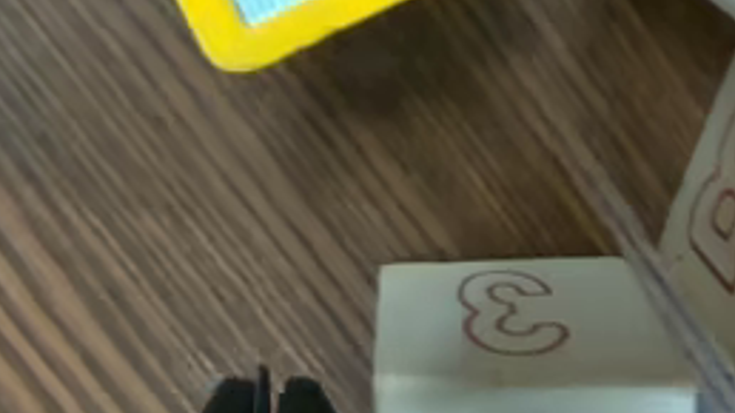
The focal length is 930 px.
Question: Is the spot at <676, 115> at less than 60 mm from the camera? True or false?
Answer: false

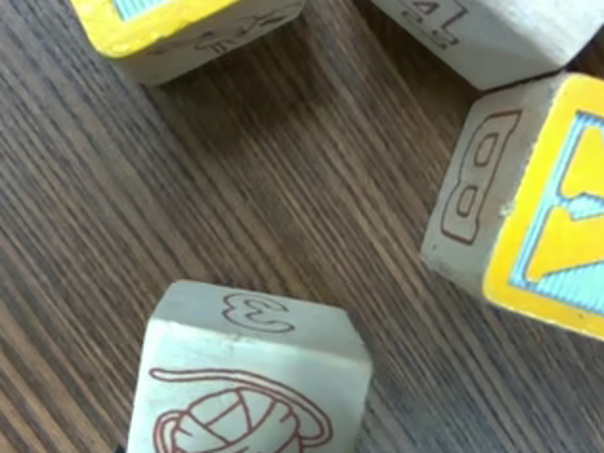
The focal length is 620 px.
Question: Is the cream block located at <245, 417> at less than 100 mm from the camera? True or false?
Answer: true

